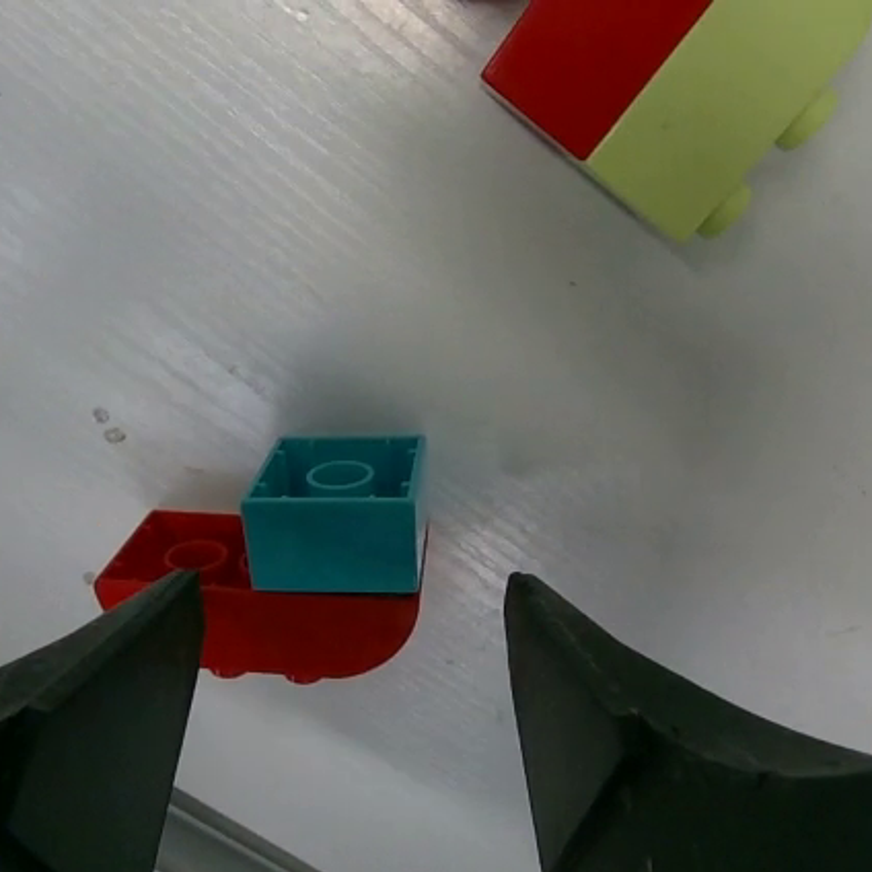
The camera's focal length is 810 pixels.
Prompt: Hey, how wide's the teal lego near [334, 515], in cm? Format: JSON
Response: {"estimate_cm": 3.2}

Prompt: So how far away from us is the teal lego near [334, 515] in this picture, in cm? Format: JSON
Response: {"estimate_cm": 14.2}

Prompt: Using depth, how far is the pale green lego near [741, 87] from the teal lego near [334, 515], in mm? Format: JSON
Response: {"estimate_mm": 89}

